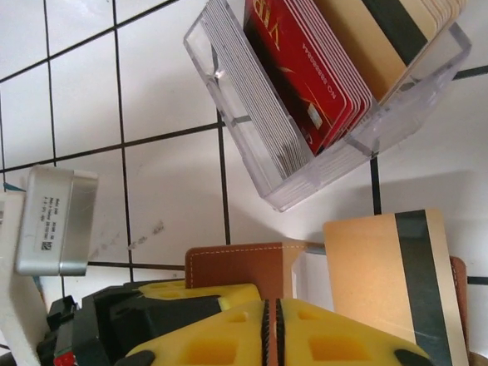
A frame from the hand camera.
Can you confirm whether the card holder seen at (237, 272) is to the right of the gripper? Reply YES or NO.
NO
which way from the gold credit card seen at (374, 275) are the jaws in the image, right or left?
left
